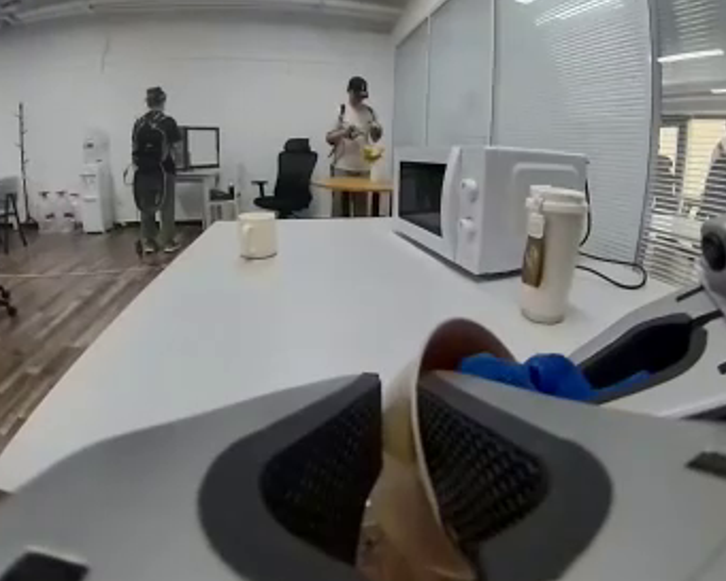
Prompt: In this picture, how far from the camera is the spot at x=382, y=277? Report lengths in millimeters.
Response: approx. 604 mm

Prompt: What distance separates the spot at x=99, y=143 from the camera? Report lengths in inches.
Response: approx. 110.9 in

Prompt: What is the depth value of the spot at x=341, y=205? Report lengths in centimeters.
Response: approx. 263.4 cm

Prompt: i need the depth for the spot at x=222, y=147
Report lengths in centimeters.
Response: approx. 316.9 cm

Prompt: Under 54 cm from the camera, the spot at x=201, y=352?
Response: yes

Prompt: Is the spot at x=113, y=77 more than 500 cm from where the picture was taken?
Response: no

